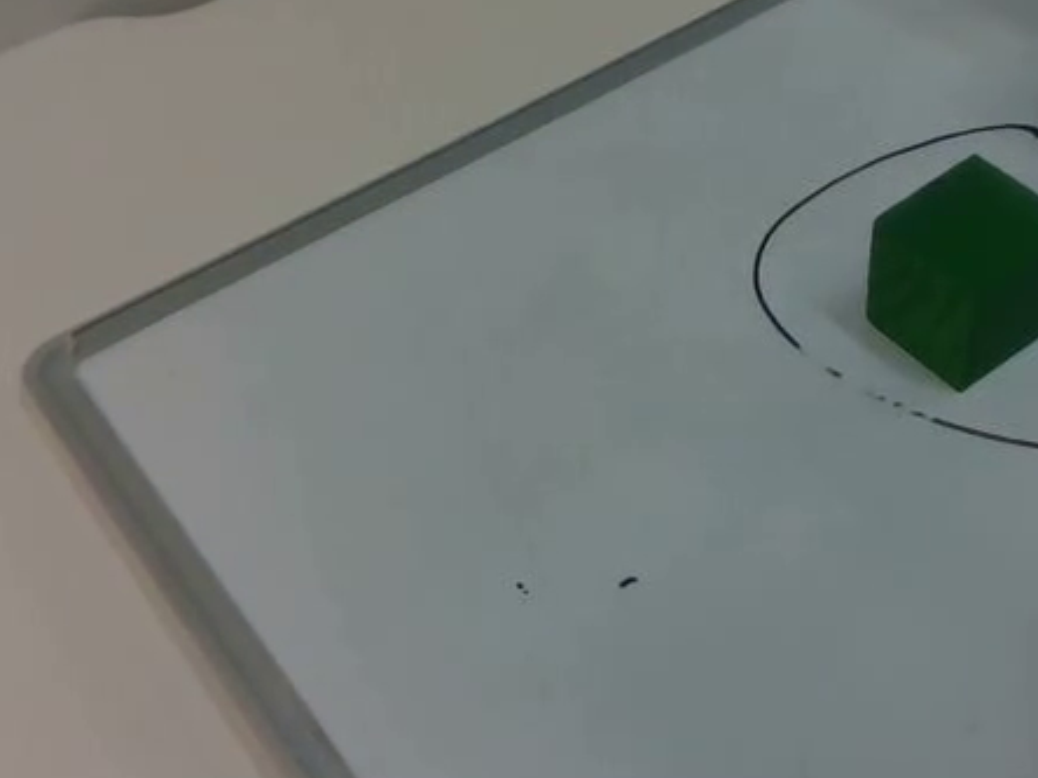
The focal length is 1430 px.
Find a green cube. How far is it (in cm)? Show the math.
Location: (973, 255)
Endpoints: (906, 349), (1029, 190)
Span in pixels = sqrt((1029 - 906)^2 + (349 - 190)^2) = 201 px
True span: about 6.7 cm
Depth = focal length * true span / span in pixels = 1430 * 6.7 / 201 = 47.7 cm
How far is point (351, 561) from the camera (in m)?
0.478
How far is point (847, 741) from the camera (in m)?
0.426
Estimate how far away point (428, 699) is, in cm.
44.3
